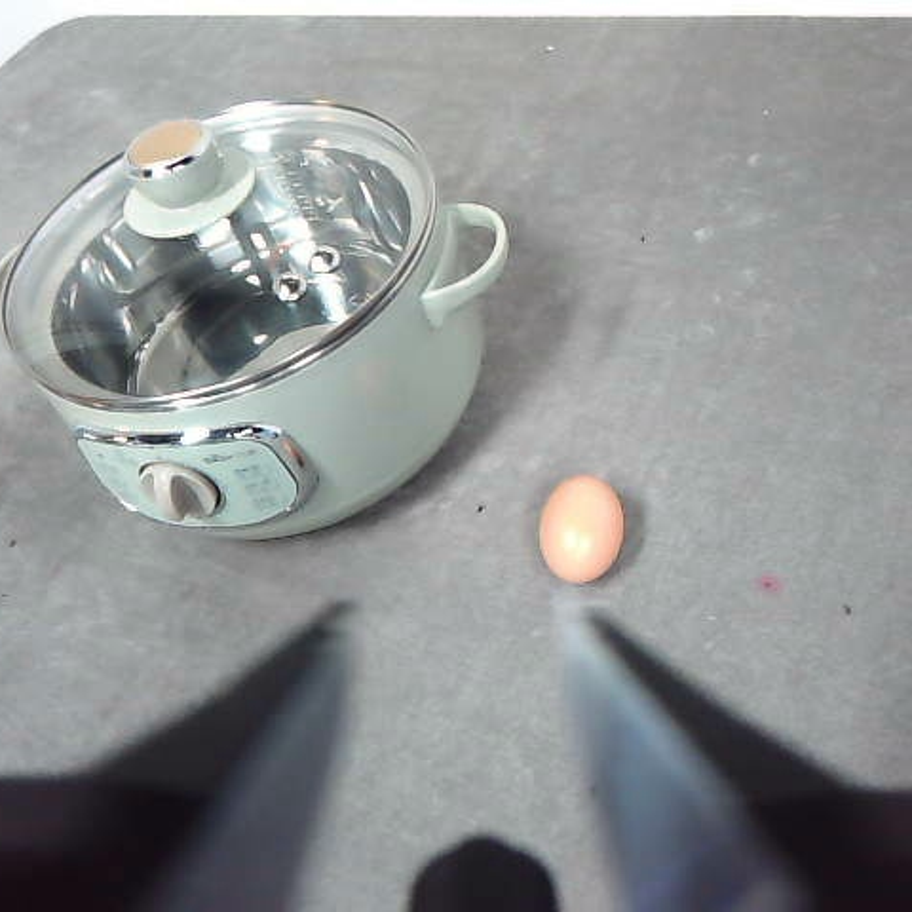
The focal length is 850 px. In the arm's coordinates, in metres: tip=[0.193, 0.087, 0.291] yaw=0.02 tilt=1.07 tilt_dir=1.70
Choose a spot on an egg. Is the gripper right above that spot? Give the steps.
Egg: pixel (582, 531)
Going straight down, the gripper lands: below the image
Offset right in the image ≈ 0.012 m
Offset up in the image ≈ 0.174 m
Image right, in the arm's axes = (cos(yaw), sin(yaw)) = (cos(0.02), sin(0.02)) = (1.000, 0.020)
Image up, in the arm's axes = (-sin(yaw), cos(yaw)) = (-0.020, 1.000)
Move = offset right · image right + offset up · image up = 0.012 · (1.000, 0.020) + 0.174 · (-0.020, 1.000) = (0.009, 0.174) m
Target = tip + move = (0.193, 0.087) + (0.009, 0.174) = (0.202, 0.261) m
Distance to move = √(0.009² + 0.174²) = 0.174 m
Lined up (within 0.02 m)? 0.174 ≥ 0.02, so no
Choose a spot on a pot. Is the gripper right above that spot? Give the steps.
Pot: pixel (365, 407)
Going straight down, the gripper lands: below the image
Offset right in the image ≈ -0.088 m
Offset up in the image ≈ 0.222 m
Image right, in the arm's axes = (cos(yaw), sin(yaw)) = (cos(0.02), sin(0.02)) = (1.000, 0.020)
Image up, in the arm's axes = (-sin(yaw), cos(yaw)) = (-0.020, 1.000)
Move = offset right · image right + offset up · image up = -0.088 · (1.000, 0.020) + 0.222 · (-0.020, 1.000) = (-0.092, 0.220) m
Target = tip + move = (0.193, 0.087) + (-0.092, 0.220) = (0.101, 0.307) m
Distance to move = √((-0.092)² + 0.220²) = 0.238 m
Lined up (within 0.02 m)? 0.238 ≥ 0.02, so no
